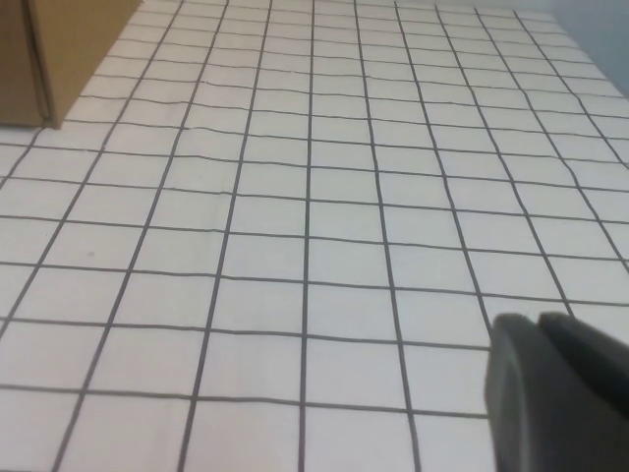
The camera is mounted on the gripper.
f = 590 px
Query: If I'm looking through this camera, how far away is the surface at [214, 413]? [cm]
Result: 25.5 cm.
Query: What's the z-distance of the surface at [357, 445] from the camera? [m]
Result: 0.248 m.
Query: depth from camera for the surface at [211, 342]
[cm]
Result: 28.5 cm.
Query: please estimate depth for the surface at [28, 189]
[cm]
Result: 36.8 cm.
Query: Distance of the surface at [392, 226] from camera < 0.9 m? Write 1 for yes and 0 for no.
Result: 1
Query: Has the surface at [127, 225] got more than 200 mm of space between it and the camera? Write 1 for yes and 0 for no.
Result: 1
